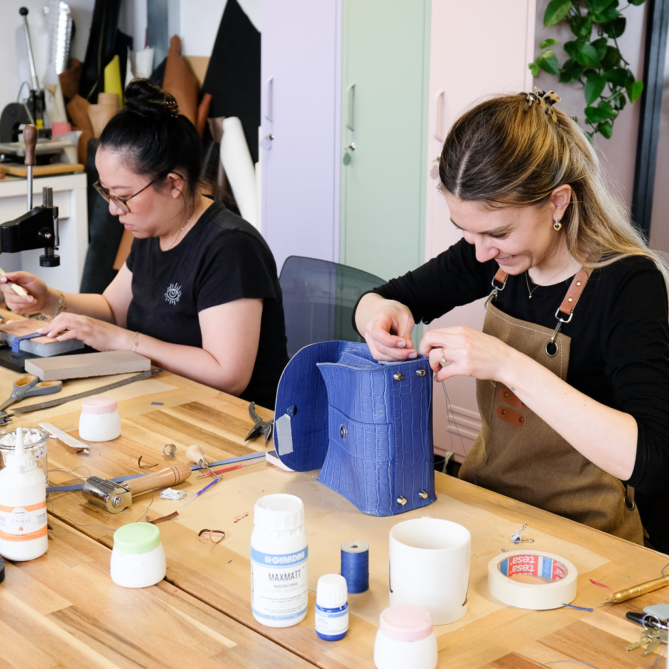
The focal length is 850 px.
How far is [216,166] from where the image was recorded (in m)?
4.00

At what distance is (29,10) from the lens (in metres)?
4.32

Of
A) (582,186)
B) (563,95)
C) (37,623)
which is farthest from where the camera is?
(563,95)

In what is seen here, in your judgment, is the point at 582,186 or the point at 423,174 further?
the point at 423,174

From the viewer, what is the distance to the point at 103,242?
170 inches

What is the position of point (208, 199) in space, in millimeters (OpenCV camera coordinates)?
(-326, -349, 2207)

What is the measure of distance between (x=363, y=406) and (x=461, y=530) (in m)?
0.29

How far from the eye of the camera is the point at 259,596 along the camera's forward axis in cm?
101

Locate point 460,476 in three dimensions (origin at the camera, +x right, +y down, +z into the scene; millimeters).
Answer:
(254, 286, 1714)

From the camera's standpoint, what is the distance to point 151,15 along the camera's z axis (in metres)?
4.33

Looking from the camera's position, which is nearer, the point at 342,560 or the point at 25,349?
the point at 342,560

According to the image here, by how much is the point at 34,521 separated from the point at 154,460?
1.16 ft

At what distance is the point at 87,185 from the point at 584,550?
144 inches

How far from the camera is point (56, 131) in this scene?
4.32 metres

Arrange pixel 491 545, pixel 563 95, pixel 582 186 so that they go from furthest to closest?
pixel 563 95 → pixel 582 186 → pixel 491 545

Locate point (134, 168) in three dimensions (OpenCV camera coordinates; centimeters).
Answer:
(-48, -40, 204)

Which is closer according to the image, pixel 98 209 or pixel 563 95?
pixel 563 95

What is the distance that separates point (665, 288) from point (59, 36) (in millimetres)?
3804

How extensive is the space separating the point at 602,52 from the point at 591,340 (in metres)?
1.57

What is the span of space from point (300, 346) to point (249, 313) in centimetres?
33

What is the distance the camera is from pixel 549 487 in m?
1.54

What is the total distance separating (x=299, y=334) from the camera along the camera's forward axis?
7.55 ft

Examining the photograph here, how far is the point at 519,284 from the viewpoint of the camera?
1618 mm
